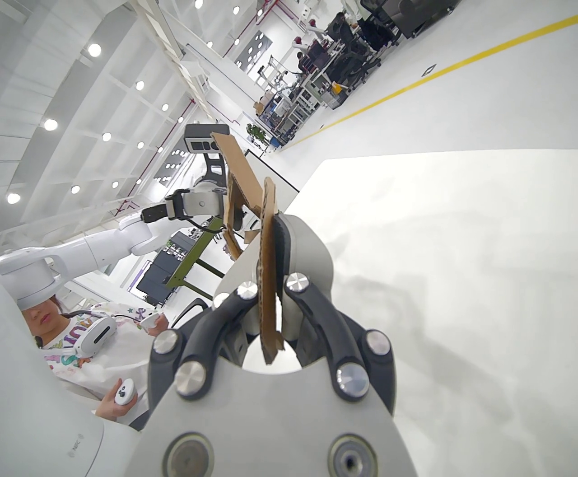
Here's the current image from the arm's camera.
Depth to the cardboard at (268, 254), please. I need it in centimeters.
10.7 cm.
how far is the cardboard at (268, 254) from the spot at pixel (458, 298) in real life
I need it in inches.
7.9 in.
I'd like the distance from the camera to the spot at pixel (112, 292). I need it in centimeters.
438.2 cm.
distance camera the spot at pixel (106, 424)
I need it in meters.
0.373 m.
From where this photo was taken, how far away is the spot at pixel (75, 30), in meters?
2.637 m.
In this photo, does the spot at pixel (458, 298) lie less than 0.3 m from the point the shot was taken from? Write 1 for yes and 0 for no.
1
